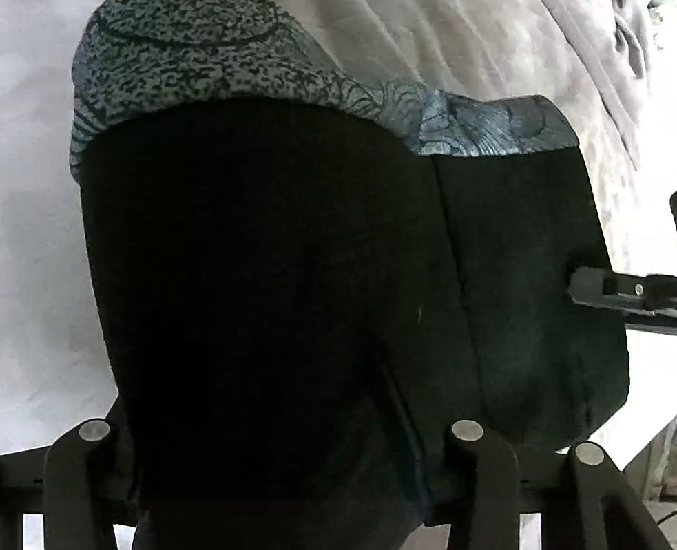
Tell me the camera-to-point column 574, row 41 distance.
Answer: Somewhere near 49.8 cm.
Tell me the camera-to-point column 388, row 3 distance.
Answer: Somewhere near 29.1 cm.
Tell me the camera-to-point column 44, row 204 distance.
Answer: Somewhere near 14.9 cm.
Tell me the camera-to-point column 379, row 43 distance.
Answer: Somewhere near 27.3 cm.
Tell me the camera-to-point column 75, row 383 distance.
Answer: Somewhere near 14.9 cm.
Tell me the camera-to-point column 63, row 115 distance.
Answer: Somewhere near 15.8 cm.
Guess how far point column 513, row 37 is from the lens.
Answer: Its depth is about 39.2 cm.
